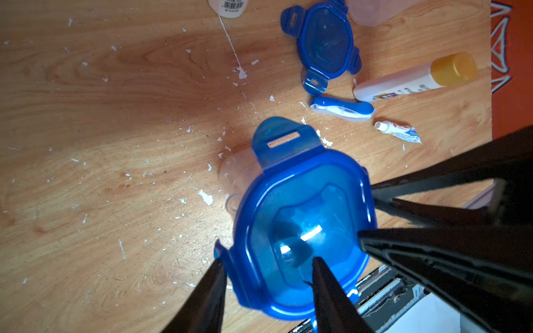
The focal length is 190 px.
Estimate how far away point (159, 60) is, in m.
0.185
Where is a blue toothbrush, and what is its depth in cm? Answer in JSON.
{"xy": [343, 108], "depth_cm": 25.5}
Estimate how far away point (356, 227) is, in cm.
11.4
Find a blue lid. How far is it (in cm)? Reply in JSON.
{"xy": [302, 219], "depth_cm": 9.6}
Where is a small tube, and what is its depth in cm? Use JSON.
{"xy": [398, 133], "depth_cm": 29.4}
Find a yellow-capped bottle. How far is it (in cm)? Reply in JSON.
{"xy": [412, 77], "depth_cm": 19.8}
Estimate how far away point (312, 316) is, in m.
0.105
